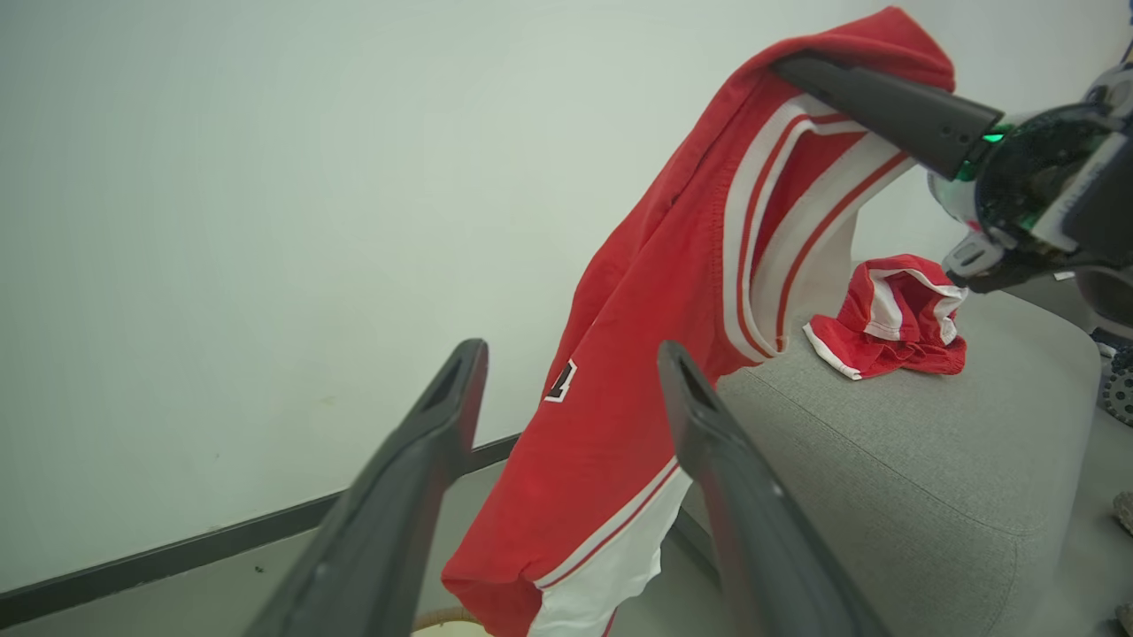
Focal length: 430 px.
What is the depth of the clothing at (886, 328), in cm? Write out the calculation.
True size ~ 13.5 cm
Endpoints: (882, 259), (889, 372)
Apparent size = sqrt((889 - 882)**2 + (372 - 259)**2) = 113 px
Depth = focal length * true size / apparent size = 430 * 13.5 / 113 = 51.4 cm
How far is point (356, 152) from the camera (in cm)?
39.9
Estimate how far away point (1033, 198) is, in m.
0.129
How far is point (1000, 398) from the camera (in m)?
0.493
